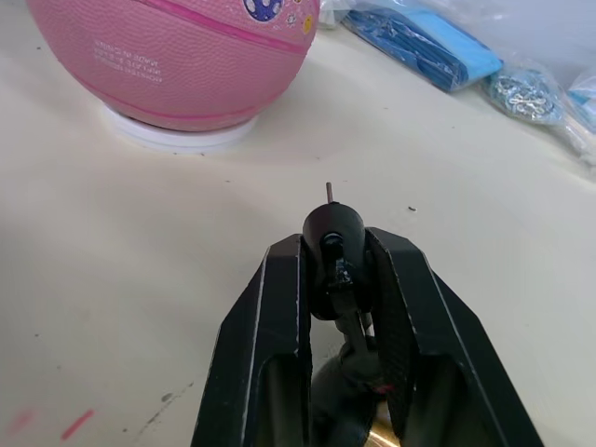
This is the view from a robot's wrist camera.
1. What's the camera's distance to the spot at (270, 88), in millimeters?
219 millimeters.
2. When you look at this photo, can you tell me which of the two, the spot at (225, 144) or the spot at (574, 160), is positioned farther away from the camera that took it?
The spot at (574, 160).
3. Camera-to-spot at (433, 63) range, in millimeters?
439 millimeters.
